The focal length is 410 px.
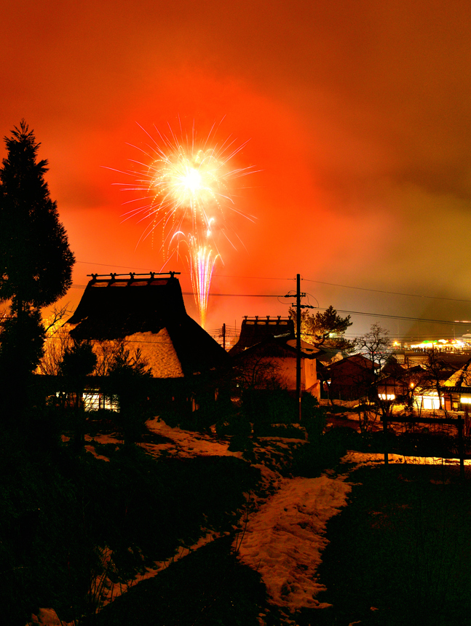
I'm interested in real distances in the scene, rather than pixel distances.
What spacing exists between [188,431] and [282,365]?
17.4m

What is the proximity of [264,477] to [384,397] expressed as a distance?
2653 centimetres

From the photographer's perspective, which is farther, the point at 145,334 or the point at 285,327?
the point at 285,327

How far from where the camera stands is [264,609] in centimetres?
738

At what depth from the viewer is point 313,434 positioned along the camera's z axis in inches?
970

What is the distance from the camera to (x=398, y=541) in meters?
10.3

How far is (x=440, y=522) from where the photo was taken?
37.4 feet

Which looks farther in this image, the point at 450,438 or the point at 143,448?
the point at 450,438

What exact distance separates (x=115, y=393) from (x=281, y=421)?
13.8m

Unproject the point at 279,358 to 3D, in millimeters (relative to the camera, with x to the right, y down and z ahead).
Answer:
(4022, 4181, 38038)

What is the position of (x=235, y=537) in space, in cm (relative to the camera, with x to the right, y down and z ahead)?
(0, 568, 1065)

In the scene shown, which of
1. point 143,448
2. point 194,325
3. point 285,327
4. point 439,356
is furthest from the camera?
point 439,356

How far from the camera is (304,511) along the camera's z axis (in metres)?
13.0

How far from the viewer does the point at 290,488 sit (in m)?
15.8

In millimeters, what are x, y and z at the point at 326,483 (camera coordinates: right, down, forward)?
(3550, 6647, 16287)

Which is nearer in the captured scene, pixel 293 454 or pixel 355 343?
pixel 293 454

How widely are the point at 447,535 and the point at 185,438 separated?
11.8 m

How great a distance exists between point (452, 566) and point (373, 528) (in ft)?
9.66

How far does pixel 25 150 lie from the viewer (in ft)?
49.4

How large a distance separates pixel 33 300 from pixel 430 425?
25.5 metres

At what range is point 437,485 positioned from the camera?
15.1 meters

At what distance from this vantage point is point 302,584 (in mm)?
8561

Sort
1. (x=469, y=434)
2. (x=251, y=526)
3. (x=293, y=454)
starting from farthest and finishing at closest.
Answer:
(x=469, y=434)
(x=293, y=454)
(x=251, y=526)
